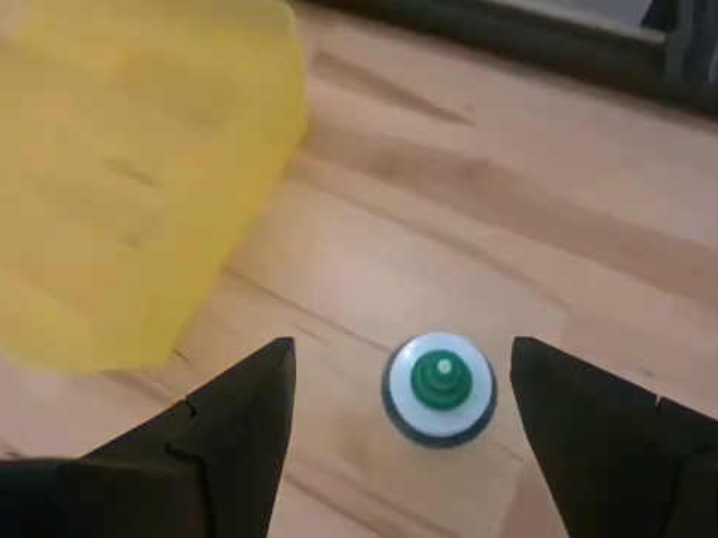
Guess how far the green-tipped bottle @ (439, 390) is from the lens.
[a] 20.3 centimeters [b] 28.6 centimeters
[a] 20.3 centimeters
At what distance from the camera does the spot at (298, 99) appear?
[a] 90.3 centimeters [b] 25.1 centimeters [c] 13.2 centimeters [d] 47.6 centimeters
[b] 25.1 centimeters
I want to know how far the spot at (379, 117) is from the camera.
[a] 7.5 centimeters [b] 14.2 centimeters [c] 26.9 centimeters
[c] 26.9 centimeters
The spot at (72, 85) — depth?
[a] 268.8 centimeters [b] 62.8 centimeters [c] 130.0 centimeters [d] 30.4 centimeters
[d] 30.4 centimeters
depth of the spot at (293, 226)
[a] 15.6 centimeters [b] 67.6 centimeters [c] 41.5 centimeters [d] 25.4 centimeters
[d] 25.4 centimeters
i need the depth for the spot at (195, 313)
[a] 51.8 centimeters [b] 24.6 centimeters [c] 35.7 centimeters
[b] 24.6 centimeters
What's the distance to the spot at (450, 201) from the camera position?
[a] 46.1 centimeters [b] 24.8 centimeters
[b] 24.8 centimeters
From this vantage point, how far off is the spot at (669, 328)?
[a] 15.1 centimeters [b] 21.7 centimeters
[b] 21.7 centimeters
